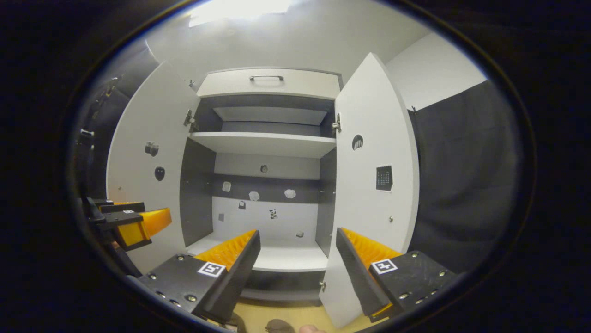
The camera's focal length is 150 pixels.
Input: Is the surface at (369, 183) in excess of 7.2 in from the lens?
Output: yep
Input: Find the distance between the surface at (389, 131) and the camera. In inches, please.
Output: Roughly 7.2 in from the viewpoint.
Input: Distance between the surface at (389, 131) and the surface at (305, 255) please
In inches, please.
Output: About 20.5 in, straight-line.
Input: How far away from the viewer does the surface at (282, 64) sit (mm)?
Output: 1129 mm from the camera.
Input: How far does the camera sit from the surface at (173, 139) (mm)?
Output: Roughly 302 mm.
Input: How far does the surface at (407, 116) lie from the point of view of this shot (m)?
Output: Approximately 0.151 m.
